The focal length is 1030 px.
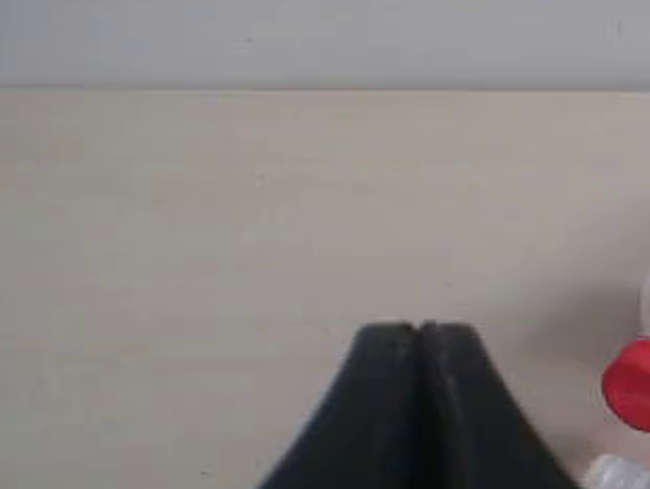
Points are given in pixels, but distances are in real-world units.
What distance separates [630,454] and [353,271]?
165 mm

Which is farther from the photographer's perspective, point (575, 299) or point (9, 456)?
point (575, 299)

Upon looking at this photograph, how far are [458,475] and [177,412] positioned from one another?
365 mm

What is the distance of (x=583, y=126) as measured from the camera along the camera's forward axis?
2.137 ft

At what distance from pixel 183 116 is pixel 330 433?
590 mm

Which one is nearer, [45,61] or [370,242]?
[370,242]

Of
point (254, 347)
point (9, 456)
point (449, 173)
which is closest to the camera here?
point (9, 456)

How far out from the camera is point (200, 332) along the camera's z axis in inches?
19.00

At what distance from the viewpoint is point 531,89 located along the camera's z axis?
710 millimetres

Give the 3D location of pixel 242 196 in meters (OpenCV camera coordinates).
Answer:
(-0.046, -0.027, 0.583)

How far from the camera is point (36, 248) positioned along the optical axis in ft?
1.779

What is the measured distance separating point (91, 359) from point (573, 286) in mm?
227

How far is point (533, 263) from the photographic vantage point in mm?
524

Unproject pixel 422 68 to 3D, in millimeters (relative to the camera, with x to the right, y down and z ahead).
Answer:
(67, -121, 700)

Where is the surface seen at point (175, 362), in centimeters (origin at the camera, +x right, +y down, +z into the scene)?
(-6.4, 5.0, 46.7)

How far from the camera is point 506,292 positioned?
502 mm

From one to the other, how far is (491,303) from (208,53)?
0.299m

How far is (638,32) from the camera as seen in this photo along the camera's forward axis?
2.242ft

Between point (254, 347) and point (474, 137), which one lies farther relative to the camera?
point (474, 137)

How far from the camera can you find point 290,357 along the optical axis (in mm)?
466

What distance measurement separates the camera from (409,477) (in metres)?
0.097

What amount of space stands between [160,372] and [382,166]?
0.207 meters

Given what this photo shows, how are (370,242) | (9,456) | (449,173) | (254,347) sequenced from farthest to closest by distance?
(449,173) → (370,242) → (254,347) → (9,456)
